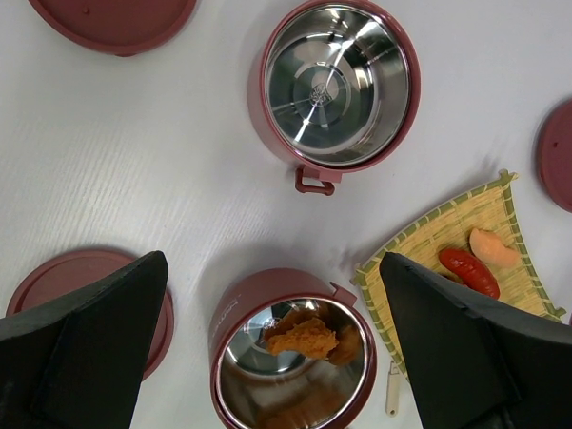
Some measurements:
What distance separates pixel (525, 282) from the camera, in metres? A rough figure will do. 0.46
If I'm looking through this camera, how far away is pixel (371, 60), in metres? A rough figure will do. 0.35
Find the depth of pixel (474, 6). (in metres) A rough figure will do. 0.40
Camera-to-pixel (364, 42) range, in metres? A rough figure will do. 0.35
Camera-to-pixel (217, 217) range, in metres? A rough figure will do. 0.36
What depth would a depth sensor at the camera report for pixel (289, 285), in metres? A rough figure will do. 0.32
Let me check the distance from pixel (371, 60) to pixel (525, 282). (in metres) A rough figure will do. 0.34
